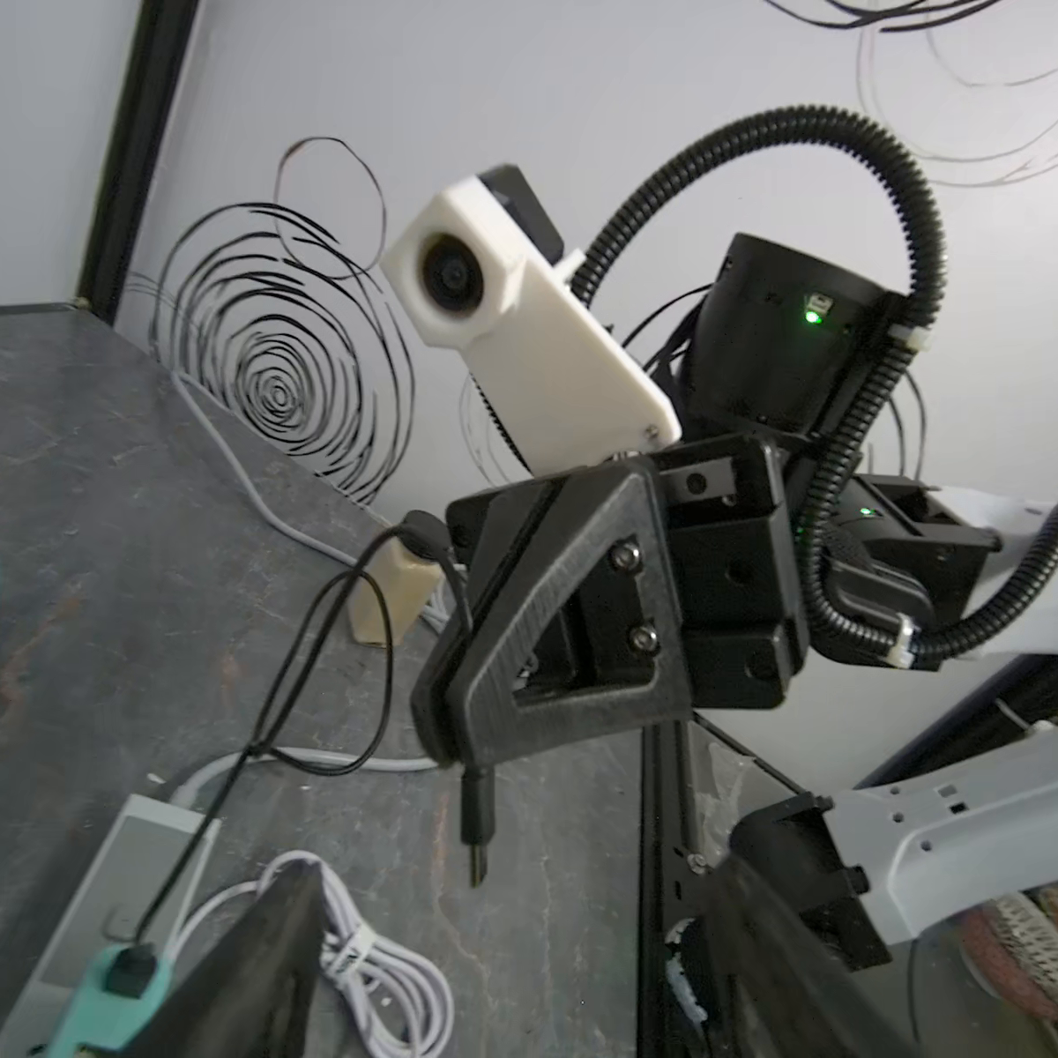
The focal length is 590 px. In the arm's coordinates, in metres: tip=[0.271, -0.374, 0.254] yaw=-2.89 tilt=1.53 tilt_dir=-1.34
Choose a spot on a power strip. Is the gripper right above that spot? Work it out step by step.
Power strip: at (100, 878)
Going straight down, the gripper lands: below the picture
Error right in the picture ≈ -0.071 m
Error up in the picture ≈ 0.093 m
Picture right, in the arm's axes = (cos(yaw), sin(yaw)) = (cos(-2.89), sin(-2.89)) = (-0.969, -0.249)
Picture up, in the arm's axes = (-sin(yaw), cos(yaw)) = (0.249, -0.969)
Move = error right × picture right + error up × picture up = -0.071 × (-0.969, -0.249) + 0.093 × (0.249, -0.969) = (0.092, -0.072) m
New position = tip + move = (0.271, -0.374) + (0.092, -0.072) = (0.363, -0.446) m
Length of the move = √(0.092² + (-0.072)²) = 0.117 m
Lined up (within 0.02 m)? 0.117 ≥ 0.02, so no
